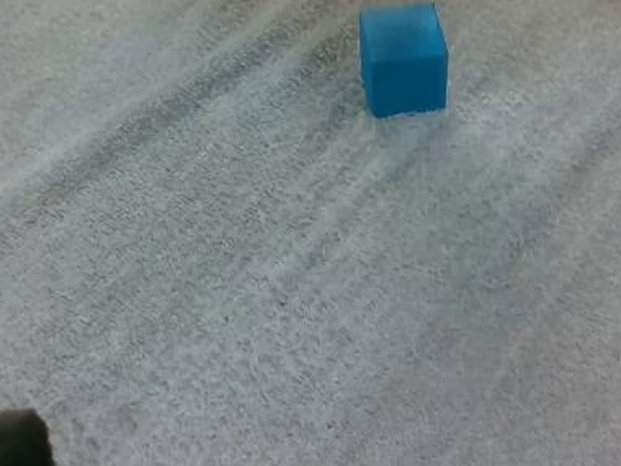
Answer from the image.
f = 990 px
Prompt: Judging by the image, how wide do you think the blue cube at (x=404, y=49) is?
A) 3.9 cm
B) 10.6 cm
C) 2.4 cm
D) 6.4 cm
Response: A)

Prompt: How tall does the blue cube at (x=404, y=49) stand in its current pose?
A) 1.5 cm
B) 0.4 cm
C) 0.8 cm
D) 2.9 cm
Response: D)

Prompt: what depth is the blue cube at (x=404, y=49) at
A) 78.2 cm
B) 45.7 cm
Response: B)

